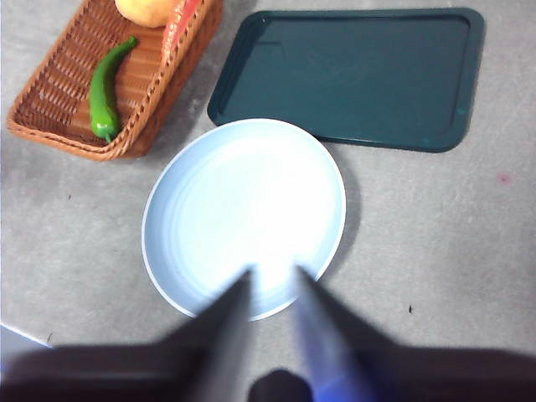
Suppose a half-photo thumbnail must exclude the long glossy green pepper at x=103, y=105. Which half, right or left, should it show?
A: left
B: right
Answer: B: right
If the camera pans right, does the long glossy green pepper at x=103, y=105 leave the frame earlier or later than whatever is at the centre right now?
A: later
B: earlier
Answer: B: earlier
